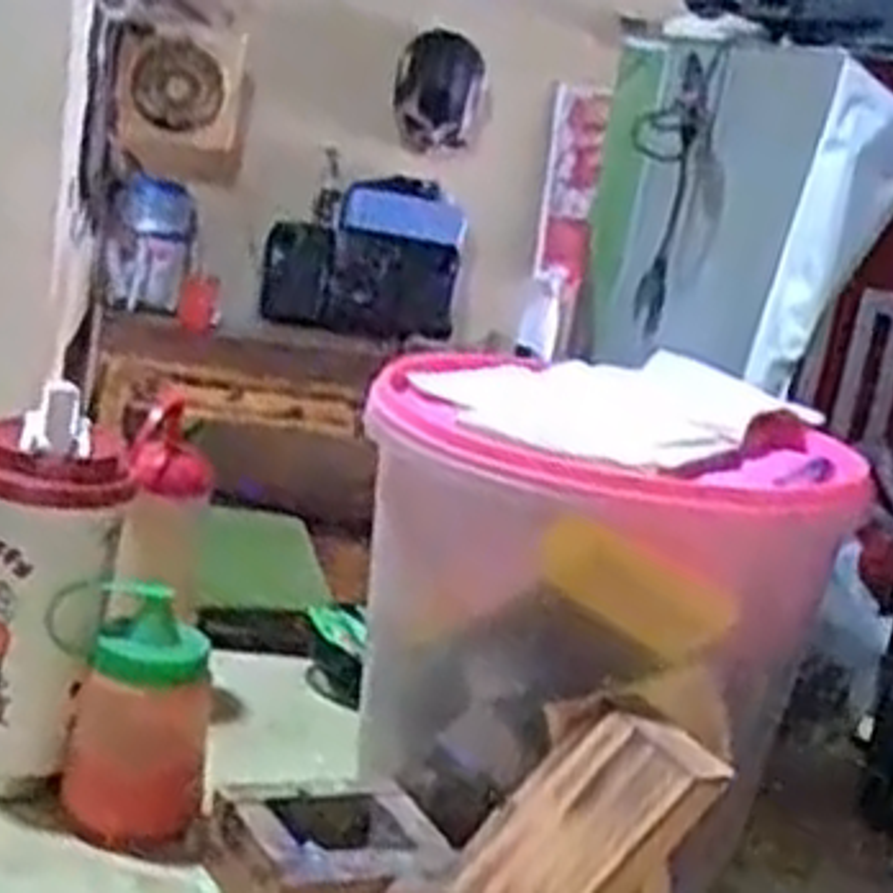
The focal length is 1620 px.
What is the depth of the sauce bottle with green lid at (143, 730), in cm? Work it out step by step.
Edges: (162, 584), (121, 848)
Real size ≈ 13.7 cm
Size in the image = sqrt((162 - 121)^2 + (848 - 584)^2) = 267 px
Distance from the camera = focal length * real size / size in the image = 1620 * 13.7 / 267 = 83.1 cm
